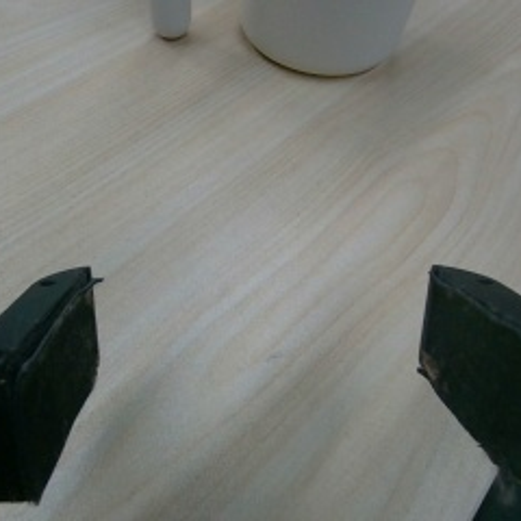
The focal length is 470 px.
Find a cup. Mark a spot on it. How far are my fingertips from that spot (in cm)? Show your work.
Where the fingertips would meet: at (263, 292), depth ≈ 11.4 cm
Cup: at (324, 37), depth ≈ 18.4 cm
Forward = object depth - fingertip depth = 18.4 - 11.4 = 7.0 cm
Right of the fingertips ≈ 3.0 cm
Down from the fingertips ≈ -9.5 cm
Distance = √(forward² + right² + down²) = √(7.0² + 3.0² + (-9.5)²) = 12.2 cm
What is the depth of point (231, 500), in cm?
10.9
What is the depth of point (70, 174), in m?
0.162
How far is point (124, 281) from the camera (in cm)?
14.0
